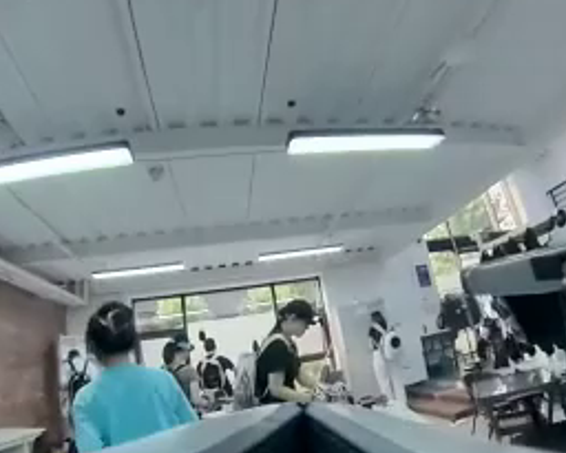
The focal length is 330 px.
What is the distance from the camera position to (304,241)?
4805 millimetres

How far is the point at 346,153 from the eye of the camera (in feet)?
10.122

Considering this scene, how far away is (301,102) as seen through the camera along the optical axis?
236.0 cm

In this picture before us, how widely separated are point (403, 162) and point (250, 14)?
233.2 cm

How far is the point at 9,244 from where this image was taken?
3.587 m

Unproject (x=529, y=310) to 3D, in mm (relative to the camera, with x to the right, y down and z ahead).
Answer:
(210, 71, 237)

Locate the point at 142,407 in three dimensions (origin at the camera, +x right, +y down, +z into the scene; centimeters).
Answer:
(-51.1, 64.1, 105.7)

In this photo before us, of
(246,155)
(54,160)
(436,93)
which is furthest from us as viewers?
(246,155)

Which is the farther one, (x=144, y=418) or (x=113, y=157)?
(x=113, y=157)

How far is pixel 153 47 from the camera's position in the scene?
171.8 centimetres

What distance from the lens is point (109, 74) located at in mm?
1817

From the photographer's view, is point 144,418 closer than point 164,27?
Yes

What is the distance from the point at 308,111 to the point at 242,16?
3.130 feet

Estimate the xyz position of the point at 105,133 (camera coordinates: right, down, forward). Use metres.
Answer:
(-1.308, -0.687, 2.282)

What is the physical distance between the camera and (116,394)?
105.7cm

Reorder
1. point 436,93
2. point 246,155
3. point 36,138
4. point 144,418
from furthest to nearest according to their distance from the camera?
point 246,155, point 436,93, point 36,138, point 144,418

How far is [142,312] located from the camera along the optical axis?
16.806ft

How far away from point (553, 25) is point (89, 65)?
120.31 inches

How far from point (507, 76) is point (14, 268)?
5.399m

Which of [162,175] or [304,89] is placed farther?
[162,175]

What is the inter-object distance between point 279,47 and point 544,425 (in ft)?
9.579

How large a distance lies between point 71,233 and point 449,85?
4196mm

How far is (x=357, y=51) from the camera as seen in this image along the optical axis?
1965 millimetres
